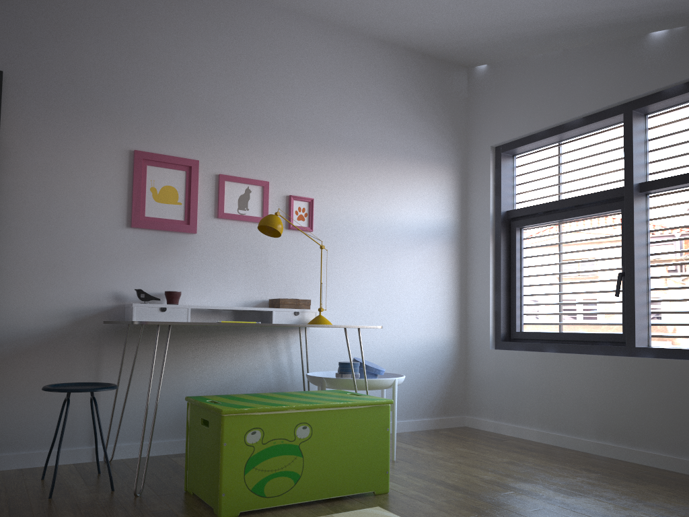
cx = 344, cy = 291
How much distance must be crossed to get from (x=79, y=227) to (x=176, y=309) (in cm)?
68

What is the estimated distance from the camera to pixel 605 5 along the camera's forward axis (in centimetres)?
313

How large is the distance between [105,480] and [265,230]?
1.54 metres

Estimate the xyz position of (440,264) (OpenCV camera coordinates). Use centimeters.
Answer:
(73, -21, 453)

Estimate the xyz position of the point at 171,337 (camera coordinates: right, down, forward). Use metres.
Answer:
(-1.00, 0.27, 3.45)

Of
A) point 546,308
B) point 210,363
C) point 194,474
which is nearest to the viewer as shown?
point 194,474

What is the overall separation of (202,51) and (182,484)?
2.50 m

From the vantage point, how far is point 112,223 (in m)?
3.30

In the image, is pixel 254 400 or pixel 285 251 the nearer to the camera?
pixel 254 400

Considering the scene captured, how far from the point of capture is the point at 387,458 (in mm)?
2678

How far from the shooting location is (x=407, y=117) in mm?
4421

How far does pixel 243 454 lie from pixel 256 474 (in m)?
0.10

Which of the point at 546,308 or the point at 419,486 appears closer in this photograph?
the point at 419,486

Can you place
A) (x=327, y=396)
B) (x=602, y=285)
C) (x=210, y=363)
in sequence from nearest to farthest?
(x=327, y=396) < (x=210, y=363) < (x=602, y=285)

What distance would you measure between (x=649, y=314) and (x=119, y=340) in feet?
10.1

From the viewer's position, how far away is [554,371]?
391 centimetres

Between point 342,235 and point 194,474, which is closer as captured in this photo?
point 194,474

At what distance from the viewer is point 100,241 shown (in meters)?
3.27

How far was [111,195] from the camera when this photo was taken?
3308 mm

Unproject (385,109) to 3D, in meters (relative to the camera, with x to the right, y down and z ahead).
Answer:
(0.29, -1.32, 4.32)

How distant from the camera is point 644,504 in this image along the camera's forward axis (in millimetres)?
2575

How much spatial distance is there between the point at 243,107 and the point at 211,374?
5.48 ft

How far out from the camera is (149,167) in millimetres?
3414
